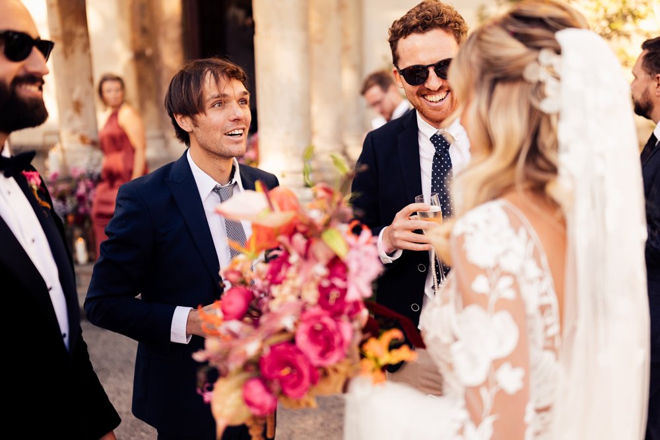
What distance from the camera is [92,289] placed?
8.09 ft

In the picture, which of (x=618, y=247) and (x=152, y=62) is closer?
(x=618, y=247)

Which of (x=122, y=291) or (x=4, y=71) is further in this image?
(x=122, y=291)

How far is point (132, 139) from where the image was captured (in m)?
6.73

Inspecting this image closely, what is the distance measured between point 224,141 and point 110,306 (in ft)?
2.74

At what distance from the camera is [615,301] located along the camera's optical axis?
1612mm

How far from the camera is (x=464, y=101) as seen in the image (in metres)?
1.69

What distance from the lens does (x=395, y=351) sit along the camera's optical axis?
1.56 meters

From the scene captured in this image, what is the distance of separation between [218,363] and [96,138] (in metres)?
6.97

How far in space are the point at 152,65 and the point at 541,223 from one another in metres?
8.66

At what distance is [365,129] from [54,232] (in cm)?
875

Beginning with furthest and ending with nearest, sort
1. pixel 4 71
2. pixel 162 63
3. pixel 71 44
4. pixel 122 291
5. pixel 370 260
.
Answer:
1. pixel 162 63
2. pixel 71 44
3. pixel 122 291
4. pixel 4 71
5. pixel 370 260

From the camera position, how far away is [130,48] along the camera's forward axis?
9.01 m

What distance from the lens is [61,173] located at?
296 inches

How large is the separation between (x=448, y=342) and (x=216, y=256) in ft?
4.03

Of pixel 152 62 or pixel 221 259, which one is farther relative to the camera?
pixel 152 62

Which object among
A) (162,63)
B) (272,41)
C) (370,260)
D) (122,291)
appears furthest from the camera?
(162,63)

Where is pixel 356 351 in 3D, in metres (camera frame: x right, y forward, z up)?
(0.07, 1.60, -0.35)

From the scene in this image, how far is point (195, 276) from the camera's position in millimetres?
2512

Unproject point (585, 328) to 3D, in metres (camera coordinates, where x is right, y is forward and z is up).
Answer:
(0.66, 1.58, -0.28)

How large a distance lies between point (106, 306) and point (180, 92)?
991mm

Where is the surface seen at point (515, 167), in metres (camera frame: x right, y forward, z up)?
(0.48, 1.59, 0.14)

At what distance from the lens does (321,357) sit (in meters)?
1.48
